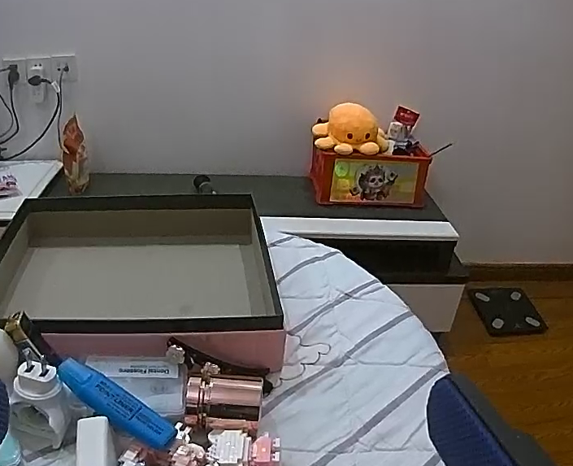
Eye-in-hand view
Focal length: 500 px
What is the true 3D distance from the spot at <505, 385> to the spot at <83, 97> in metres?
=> 1.57m
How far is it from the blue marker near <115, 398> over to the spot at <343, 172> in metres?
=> 1.14m
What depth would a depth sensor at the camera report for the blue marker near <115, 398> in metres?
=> 0.32m
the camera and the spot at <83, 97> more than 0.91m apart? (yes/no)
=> Yes
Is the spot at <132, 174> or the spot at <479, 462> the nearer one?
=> The spot at <479, 462>
